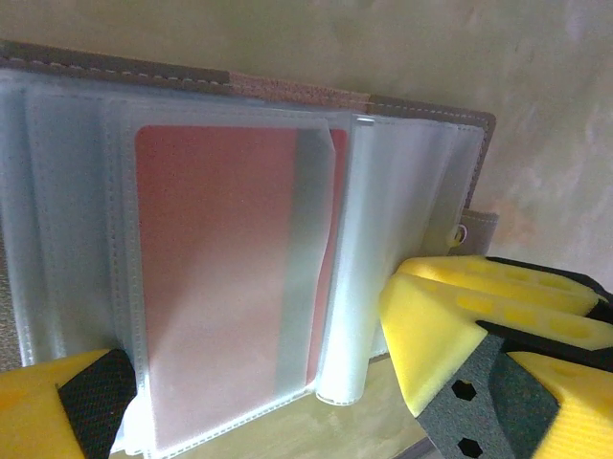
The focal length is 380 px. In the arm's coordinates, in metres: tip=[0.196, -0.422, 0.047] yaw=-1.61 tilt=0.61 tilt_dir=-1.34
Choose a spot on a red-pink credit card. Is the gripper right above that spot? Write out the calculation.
Red-pink credit card: pixel (221, 288)
Spot straight below the gripper: (272, 309)
Gap right in the picture: about -0.015 m
Gap up in the picture: about 0.012 m
Picture right, in the arm's axes = (cos(yaw), sin(yaw)) = (cos(-1.61), sin(-1.61)) = (-0.039, -0.999)
Picture up, in the arm's axes = (-sin(yaw), cos(yaw)) = (0.999, -0.039)
Move = gap right * picture right + gap up * picture up = -0.015 * (-0.039, -0.999) + 0.012 * (0.999, -0.039) = (0.013, 0.015) m
Target = tip + move = (0.196, -0.422) + (0.013, 0.015) = (0.209, -0.407) m
Length of the move = sqrt(0.013^2 + 0.015^2) = 0.01985 m
Lined up (within 0.02 m)? 0.01985 < 0.02, so yes
